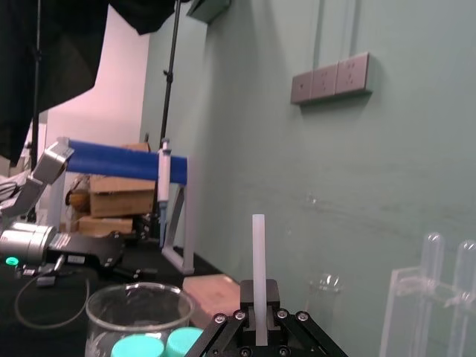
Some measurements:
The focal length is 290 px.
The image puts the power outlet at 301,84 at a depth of 0.892 metres.
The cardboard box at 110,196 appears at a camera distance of 1.815 metres.
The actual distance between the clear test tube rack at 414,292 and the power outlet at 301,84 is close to 0.772 metres.
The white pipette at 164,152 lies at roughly 0.668 metres from the camera.
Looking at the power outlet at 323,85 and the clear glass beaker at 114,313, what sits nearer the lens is the clear glass beaker.
